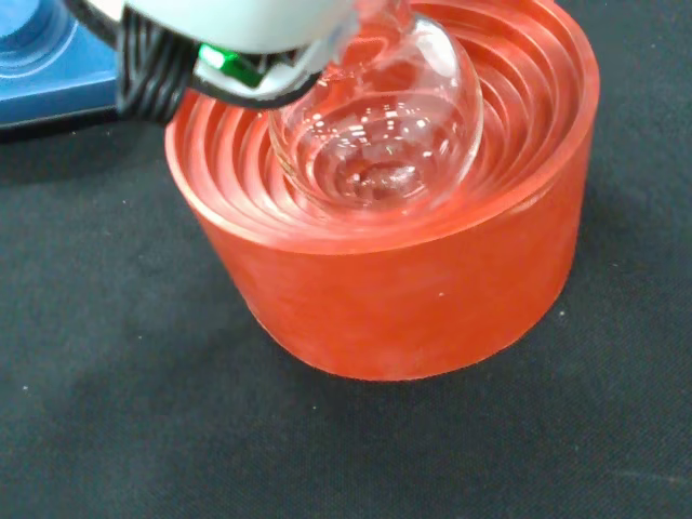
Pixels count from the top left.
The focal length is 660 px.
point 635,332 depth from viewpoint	15.4 centimetres
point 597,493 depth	13.4 centimetres
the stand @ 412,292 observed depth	12.9 centimetres
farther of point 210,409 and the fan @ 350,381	not visible
